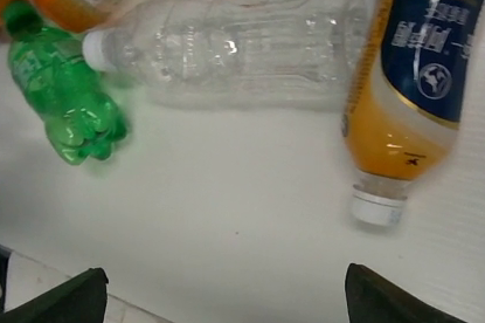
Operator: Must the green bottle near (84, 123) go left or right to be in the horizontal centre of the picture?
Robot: right
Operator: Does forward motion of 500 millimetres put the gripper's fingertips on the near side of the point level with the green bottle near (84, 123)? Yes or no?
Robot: no
